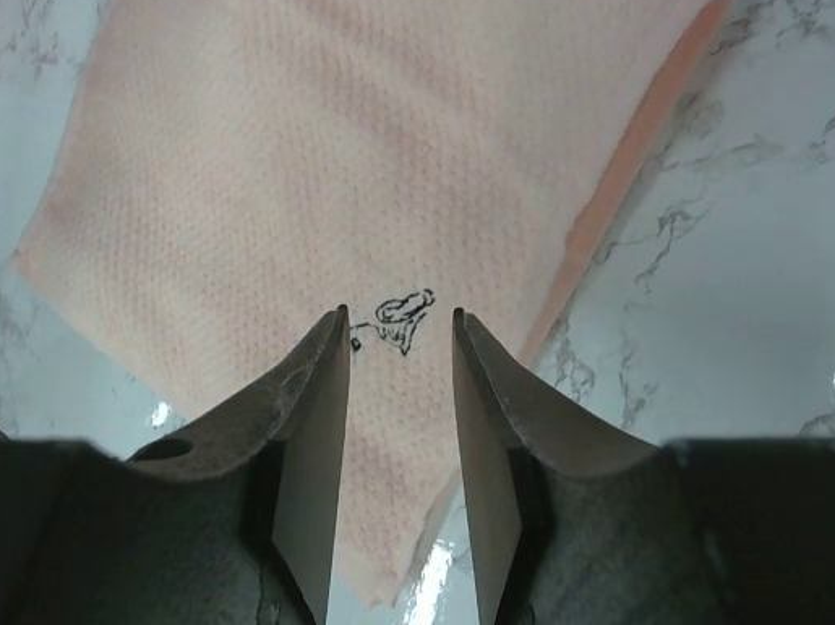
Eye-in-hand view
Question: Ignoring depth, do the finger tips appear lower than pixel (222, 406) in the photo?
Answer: No.

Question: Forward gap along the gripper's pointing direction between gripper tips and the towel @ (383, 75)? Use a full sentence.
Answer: In the pointing direction, the distance still to close between the jaws and the towel @ (383, 75) is 11 centimetres.

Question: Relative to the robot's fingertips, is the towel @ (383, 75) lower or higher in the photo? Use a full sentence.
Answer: In the photo, the towel @ (383, 75) appears higher than the robot's fingertips.

